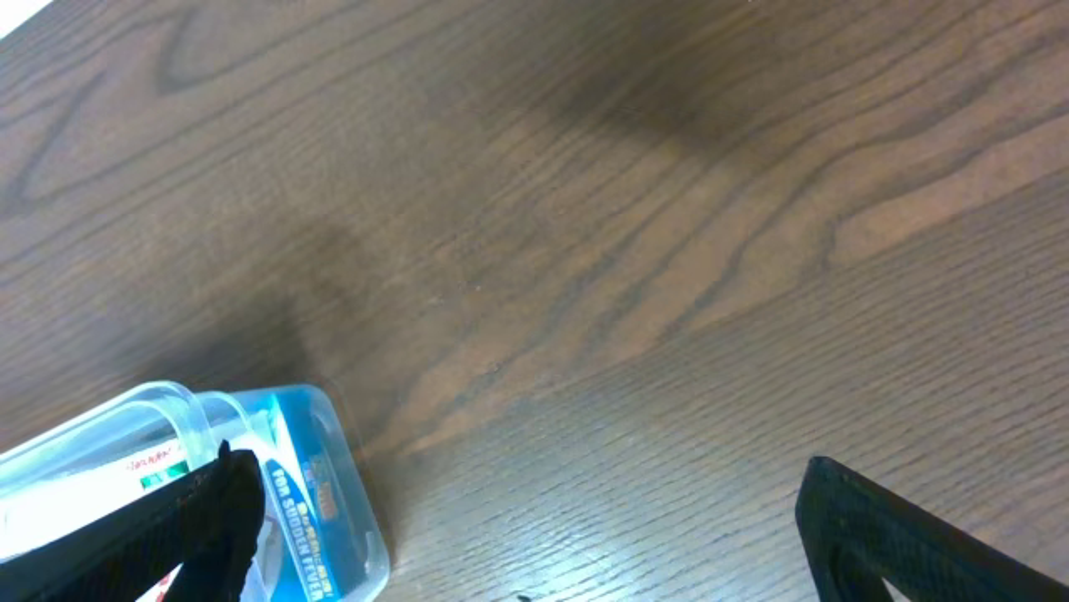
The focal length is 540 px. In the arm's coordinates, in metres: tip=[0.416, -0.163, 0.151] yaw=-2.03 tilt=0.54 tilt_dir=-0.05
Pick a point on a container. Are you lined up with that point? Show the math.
Container: at (84, 469)
Spot straight below the gripper: (612, 395)
Error right in the picture ≈ -0.207 m
Error up in the picture ≈ -0.028 m
Picture right, in the arm's axes = (cos(yaw), sin(yaw)) = (cos(-2.03), sin(-2.03)) = (-0.443, -0.896)
Picture up, in the arm's axes = (-sin(yaw), cos(yaw)) = (0.896, -0.443)
Move = error right × picture right + error up × picture up = -0.207 × (-0.443, -0.896) + (-0.028) × (0.896, -0.443) = (0.067, 0.198) m
Target = tip + move = (0.416, -0.163) + (0.067, 0.198) = (0.483, 0.035) m
Distance to move = √(0.067² + 0.198²) = 0.209 m
Lined up (within 0.02 m)? 0.209 ≥ 0.02, so no
